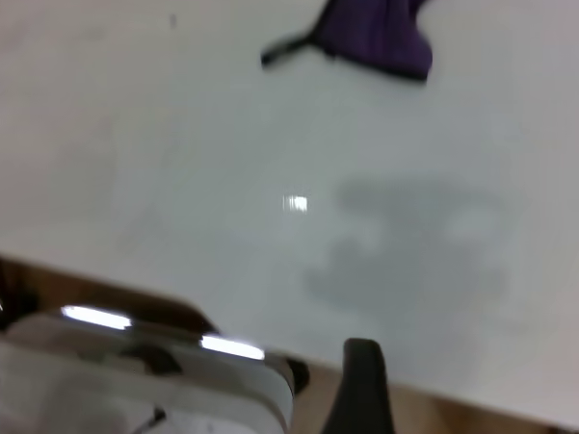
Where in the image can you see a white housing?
[132, 388]

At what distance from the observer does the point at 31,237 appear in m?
0.540

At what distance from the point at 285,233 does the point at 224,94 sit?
136 millimetres

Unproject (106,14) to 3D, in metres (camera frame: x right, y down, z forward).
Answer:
(-0.164, -0.181, 0.531)

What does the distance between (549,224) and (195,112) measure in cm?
32.6

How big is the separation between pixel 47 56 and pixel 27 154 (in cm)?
9.1

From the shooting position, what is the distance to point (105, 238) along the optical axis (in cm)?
53.6

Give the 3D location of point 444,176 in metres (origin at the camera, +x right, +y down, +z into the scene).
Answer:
(0.136, -0.036, 0.515)

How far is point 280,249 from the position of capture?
525 mm

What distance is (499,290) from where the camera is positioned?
1.687 feet

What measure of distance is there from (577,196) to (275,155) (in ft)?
0.865

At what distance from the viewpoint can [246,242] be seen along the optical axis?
1.729ft

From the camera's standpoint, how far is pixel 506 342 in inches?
20.27

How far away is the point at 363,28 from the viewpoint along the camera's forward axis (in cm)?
50.3

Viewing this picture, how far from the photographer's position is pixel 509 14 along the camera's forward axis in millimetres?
509
